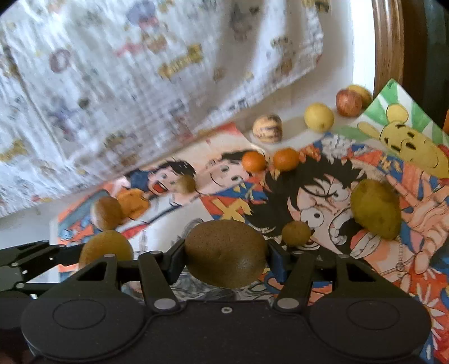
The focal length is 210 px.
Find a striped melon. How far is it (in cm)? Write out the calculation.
Position in the image: (267, 128)
Edge pixels: (251, 128), (282, 128)
Size in the image = 282 − 251 = 31 px
True size ≈ 5.2 cm
Distance from the camera = focal length × true size ÷ size in the image = 210 × 5.2 ÷ 31 = 35.2 cm
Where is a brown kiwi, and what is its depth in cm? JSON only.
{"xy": [225, 253], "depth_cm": 11.4}
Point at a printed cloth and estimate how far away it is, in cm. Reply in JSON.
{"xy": [140, 70], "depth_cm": 23.0}
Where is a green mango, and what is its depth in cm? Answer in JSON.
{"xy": [376, 213], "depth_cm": 17.2}
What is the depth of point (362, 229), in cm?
20.1
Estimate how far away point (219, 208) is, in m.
0.258
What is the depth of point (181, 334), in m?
0.044
